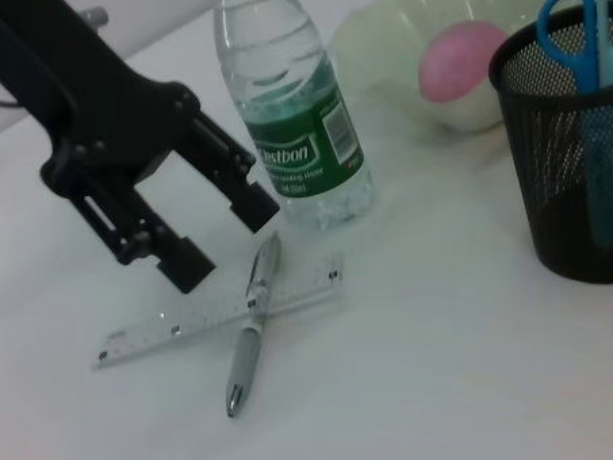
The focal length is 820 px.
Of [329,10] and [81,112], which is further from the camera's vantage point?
[329,10]

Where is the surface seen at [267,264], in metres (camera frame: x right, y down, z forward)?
(-0.023, 0.020, 0.481)

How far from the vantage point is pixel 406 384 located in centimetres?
37.4

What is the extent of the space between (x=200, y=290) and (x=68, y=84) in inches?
7.00

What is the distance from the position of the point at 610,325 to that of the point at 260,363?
0.567 ft

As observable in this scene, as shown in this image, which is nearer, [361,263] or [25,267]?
[361,263]

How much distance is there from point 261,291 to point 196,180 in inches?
7.28

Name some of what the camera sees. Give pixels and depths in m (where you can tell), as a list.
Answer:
- peach [462,60]: 0.501 m
- bottle [292,117]: 0.453 m
- clear ruler [171,334]
- fruit plate [399,15]: 0.623 m
- scissors [592,34]: 0.368 m

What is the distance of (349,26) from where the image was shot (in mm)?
596

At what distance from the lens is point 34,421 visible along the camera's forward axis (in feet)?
1.481

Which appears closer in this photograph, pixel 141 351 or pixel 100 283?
pixel 141 351

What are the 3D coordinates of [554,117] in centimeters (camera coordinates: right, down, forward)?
(10.0, -4.6, 33.4)

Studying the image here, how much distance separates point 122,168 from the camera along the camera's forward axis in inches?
14.30

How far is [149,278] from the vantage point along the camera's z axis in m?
0.532

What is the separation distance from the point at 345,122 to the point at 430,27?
19.0 centimetres

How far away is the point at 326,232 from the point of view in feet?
1.639

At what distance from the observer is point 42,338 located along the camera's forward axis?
20.37 inches

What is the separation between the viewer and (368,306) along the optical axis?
428mm
